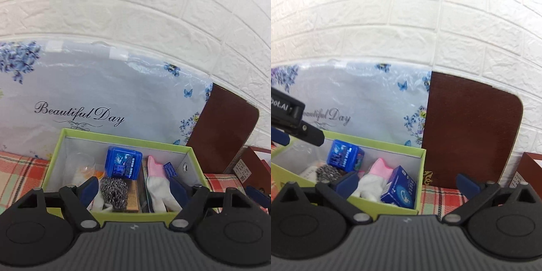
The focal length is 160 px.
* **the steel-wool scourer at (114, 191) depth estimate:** 23.6 centimetres.
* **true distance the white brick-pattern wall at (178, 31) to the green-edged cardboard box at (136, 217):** 30.1 centimetres.
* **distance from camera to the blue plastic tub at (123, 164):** 26.4 centimetres.
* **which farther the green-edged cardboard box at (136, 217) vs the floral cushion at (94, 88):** The floral cushion.
